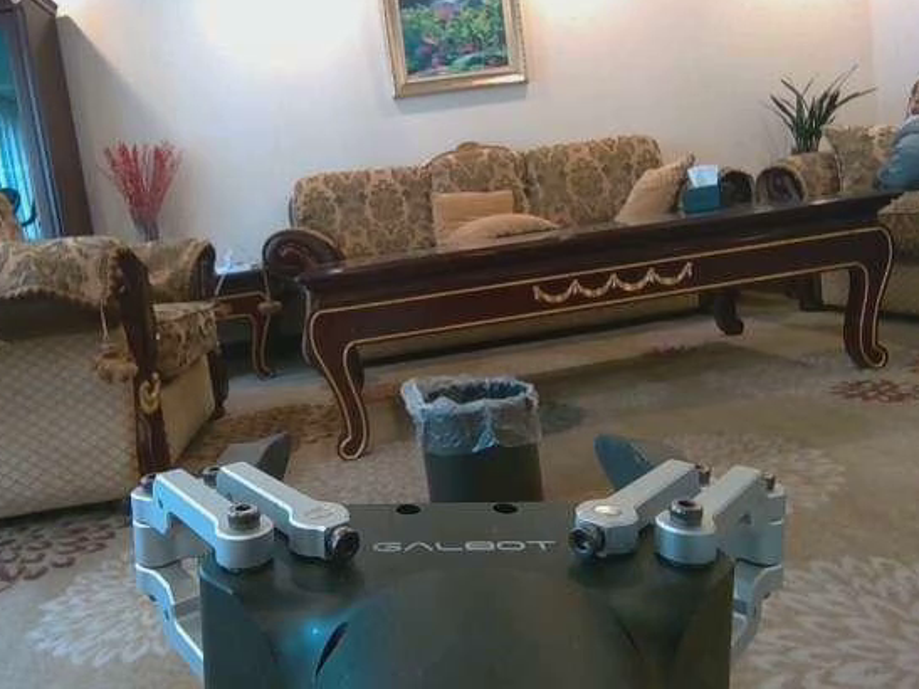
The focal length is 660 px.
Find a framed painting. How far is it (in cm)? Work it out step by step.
Location: (456, 34)
Endpoints: (389, 39), (519, 24)
Span in pixels = √((519 - 389)² + (39 - 24)²) = 131 px
Physical span ≈ 77.0 cm
Depth = focal length · physical span / span in pixels = 660 · 77.0 / 131 = 387.9 cm
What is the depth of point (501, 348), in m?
3.041
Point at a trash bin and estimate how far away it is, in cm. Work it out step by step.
Location: (477, 424)
Endpoints: (418, 441), (538, 437)
Span in pixels = √((538 - 418)² + (441 - 437)²) = 120 px
Physical span ≈ 21.4 cm
Depth = focal length · physical span / span in pixels = 660 · 21.4 / 120 = 117.7 cm
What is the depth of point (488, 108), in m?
3.898
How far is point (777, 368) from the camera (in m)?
2.059
